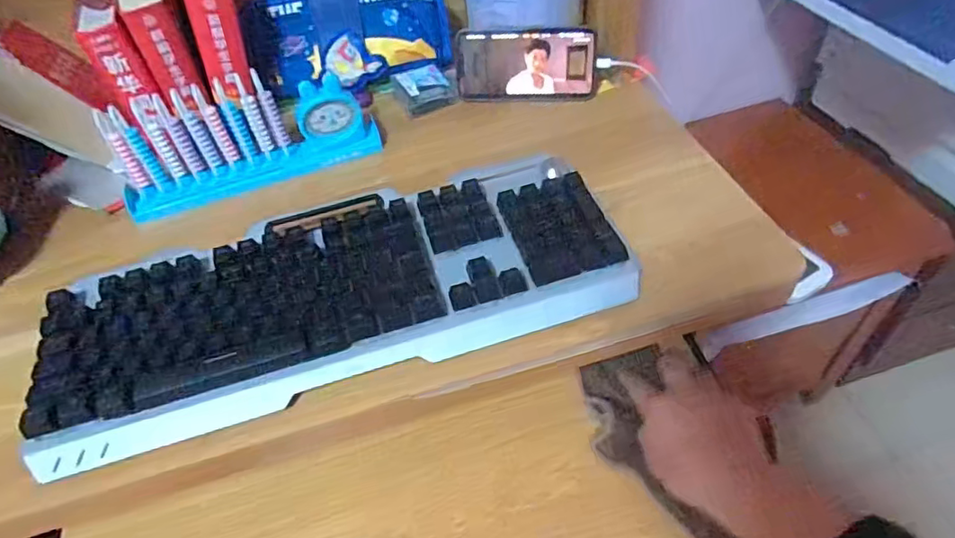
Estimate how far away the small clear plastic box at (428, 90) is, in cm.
62.1
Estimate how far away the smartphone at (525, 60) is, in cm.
60.3
